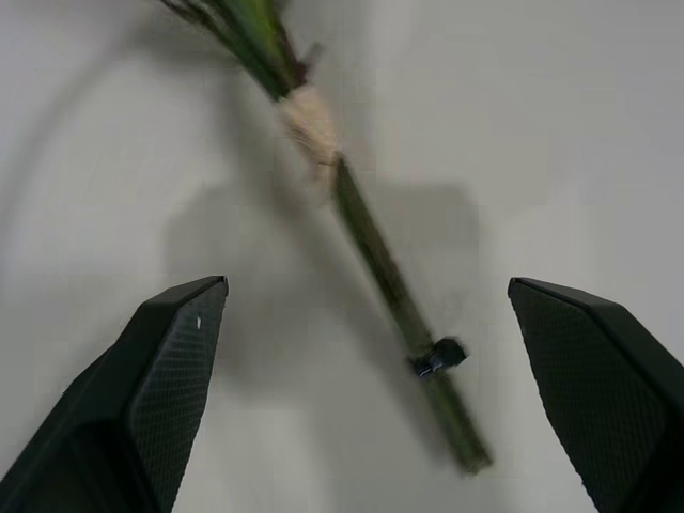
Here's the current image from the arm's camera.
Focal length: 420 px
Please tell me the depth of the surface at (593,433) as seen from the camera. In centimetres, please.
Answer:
7.2 centimetres
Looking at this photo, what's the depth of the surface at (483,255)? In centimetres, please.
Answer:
13.6 centimetres
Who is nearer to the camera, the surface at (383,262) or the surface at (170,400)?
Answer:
the surface at (170,400)
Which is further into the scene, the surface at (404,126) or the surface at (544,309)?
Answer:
the surface at (404,126)
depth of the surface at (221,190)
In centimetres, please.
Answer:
13.4 centimetres
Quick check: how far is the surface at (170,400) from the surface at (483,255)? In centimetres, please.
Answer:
10.3 centimetres
